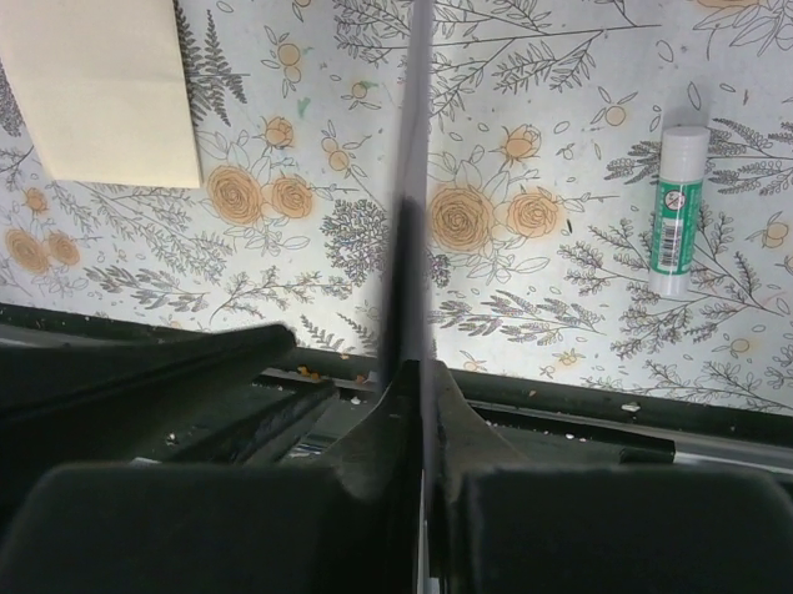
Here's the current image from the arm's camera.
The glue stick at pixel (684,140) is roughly 0.020 metres across.
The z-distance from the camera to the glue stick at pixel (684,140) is 0.241 metres.
